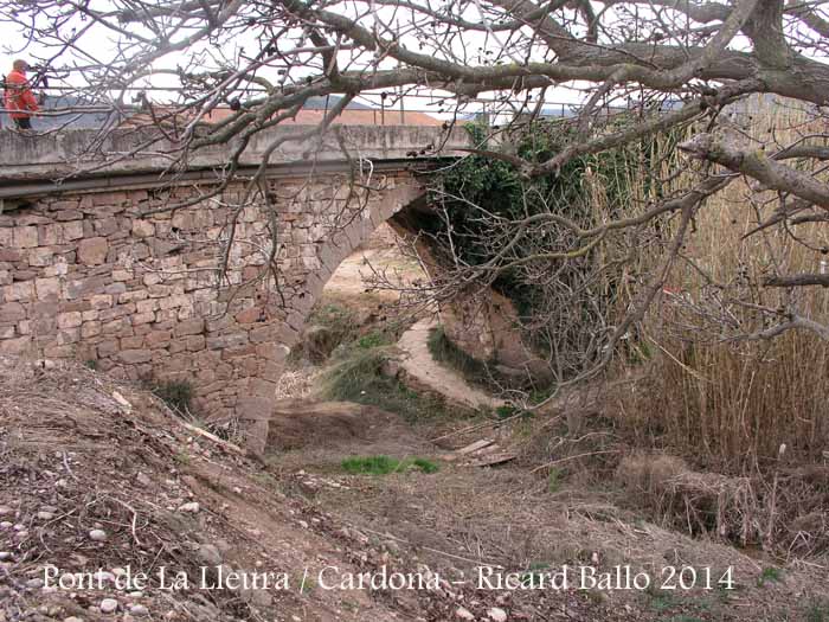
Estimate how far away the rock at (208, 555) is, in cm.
318.0
